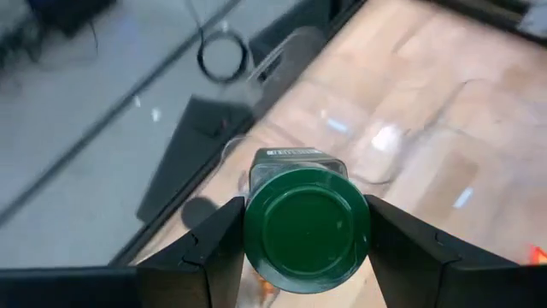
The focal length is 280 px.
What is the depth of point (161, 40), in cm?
173.5
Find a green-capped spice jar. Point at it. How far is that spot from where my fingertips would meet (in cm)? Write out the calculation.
Where the fingertips would meet: at (301, 205), depth ≈ 11.0 cm
Green-capped spice jar: at (306, 229), depth ≈ 8.5 cm
Forward = object depth - fingertip depth = 8.5 - 11.0 = -2.5 cm
Right of the fingertips ≈ -0.1 cm
Down from the fingertips ≈ 0.3 cm
Total distance = √(forward² + right² + down²) = √((-2.5)² + (-0.1)² + 0.3²) = 2.5 cm
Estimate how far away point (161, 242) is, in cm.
43.8
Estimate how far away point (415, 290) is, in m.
0.068
